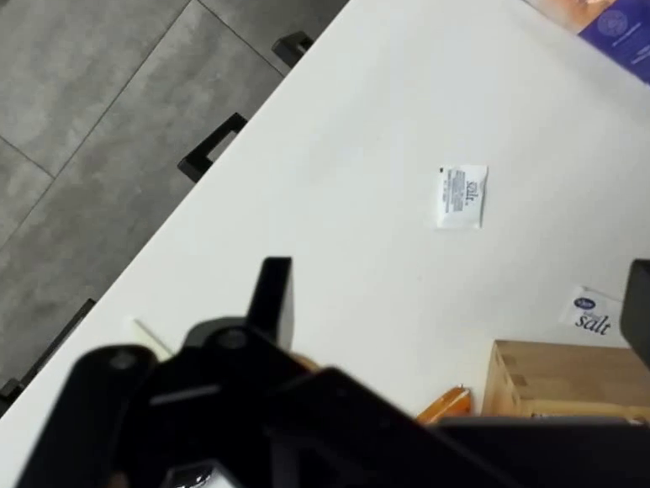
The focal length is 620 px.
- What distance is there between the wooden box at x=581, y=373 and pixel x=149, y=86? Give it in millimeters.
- 1030 mm
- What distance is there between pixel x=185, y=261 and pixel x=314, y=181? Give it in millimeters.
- 89 mm
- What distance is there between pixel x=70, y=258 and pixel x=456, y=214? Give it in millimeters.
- 1136 mm
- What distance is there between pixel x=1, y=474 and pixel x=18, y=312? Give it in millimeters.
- 1033 mm
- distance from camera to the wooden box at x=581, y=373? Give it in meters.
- 0.342 m
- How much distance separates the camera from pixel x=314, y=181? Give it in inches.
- 13.4 in
